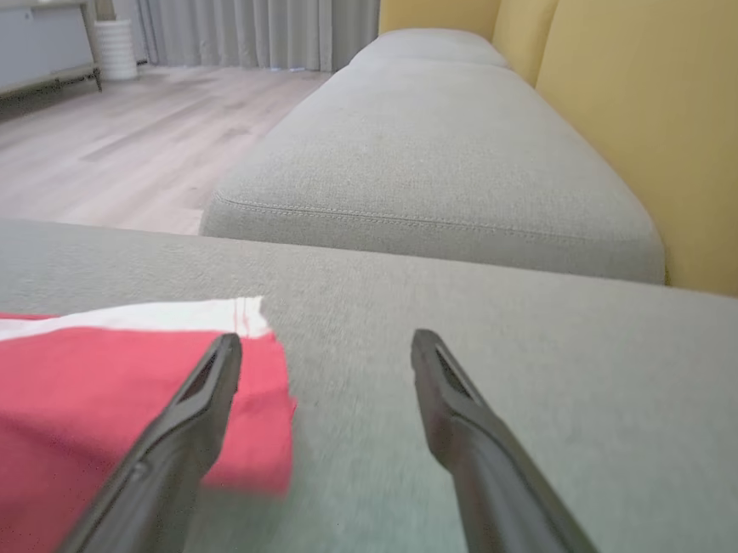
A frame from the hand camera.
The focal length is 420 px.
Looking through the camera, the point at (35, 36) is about 203 cm away.
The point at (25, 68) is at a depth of 200 cm.
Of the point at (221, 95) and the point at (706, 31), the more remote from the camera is the point at (221, 95).
